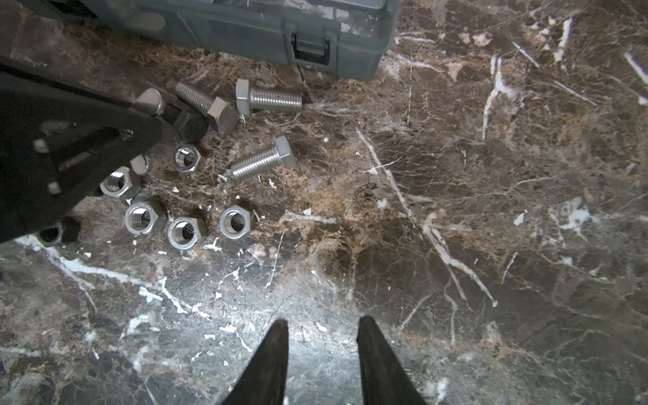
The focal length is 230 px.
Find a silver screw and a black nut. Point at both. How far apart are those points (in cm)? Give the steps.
Silver screw: pixel (277, 155), depth ≈ 17.4 cm
Black nut: pixel (61, 234), depth ≈ 17.4 cm
Offset across the image ≈ 17.5 cm
Depth offset = 17.4 - 17.4 = 0.0 cm
Distance = sqrt(offset across the image^2 + depth offset^2) = sqrt(17.5^2 + 0.0^2) = 17.5 cm
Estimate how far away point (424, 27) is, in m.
0.199
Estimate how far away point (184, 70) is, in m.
0.196
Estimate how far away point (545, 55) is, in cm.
19.8
